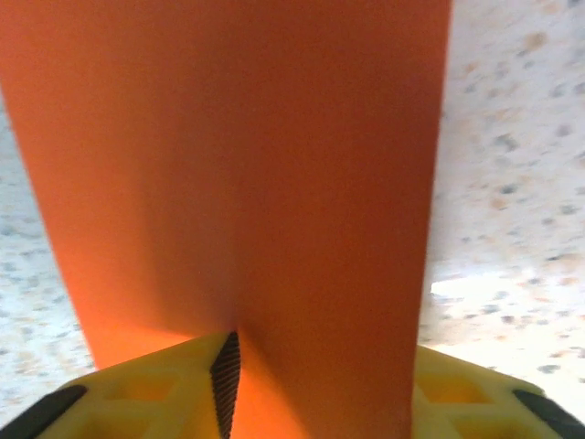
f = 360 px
### Tell me the distance from the viewpoint to the spot at pixel (228,187). Round it. Don't use digits.
Three inches.

### How much distance separates the camera from the spot at pixel (269,185)? Round it. Don't use digits.
Three inches.

### What distance separates the spot at pixel (491,318) from the camera? Round it. Don't use digits.
Four inches.

